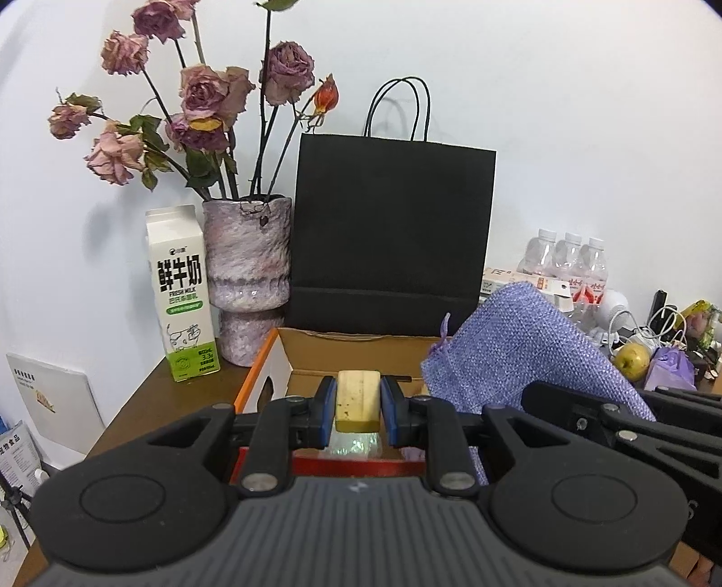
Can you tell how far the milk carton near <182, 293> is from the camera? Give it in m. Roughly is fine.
0.39 m
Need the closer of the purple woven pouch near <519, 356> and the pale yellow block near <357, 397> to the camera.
the pale yellow block
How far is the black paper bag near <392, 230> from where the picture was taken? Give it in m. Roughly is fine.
0.42 m
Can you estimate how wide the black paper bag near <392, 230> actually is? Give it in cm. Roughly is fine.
25 cm
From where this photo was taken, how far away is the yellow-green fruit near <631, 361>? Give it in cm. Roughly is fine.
43 cm
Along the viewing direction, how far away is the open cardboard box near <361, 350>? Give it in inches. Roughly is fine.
18 in
